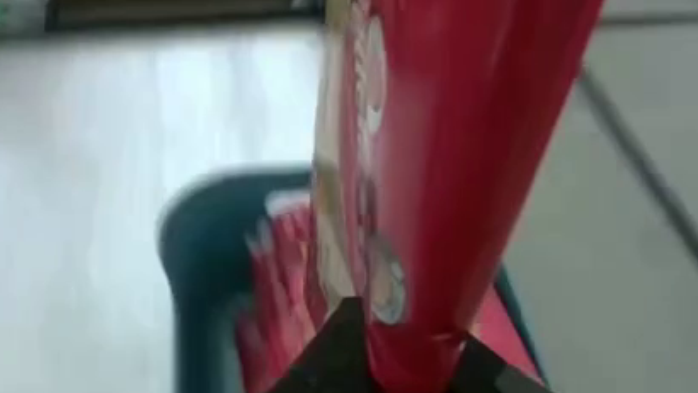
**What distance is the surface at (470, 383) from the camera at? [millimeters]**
69 millimeters.

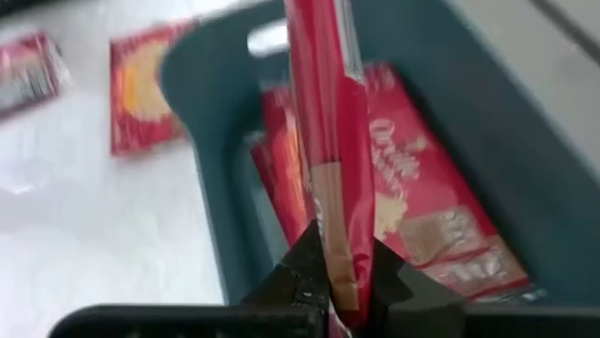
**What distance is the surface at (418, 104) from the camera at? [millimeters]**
272 millimeters.

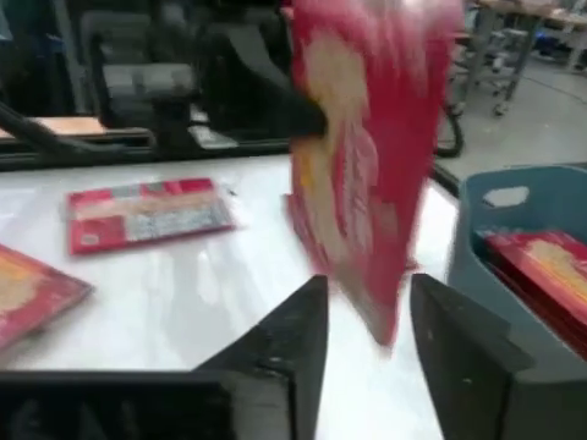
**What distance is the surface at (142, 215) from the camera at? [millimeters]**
430 millimeters.

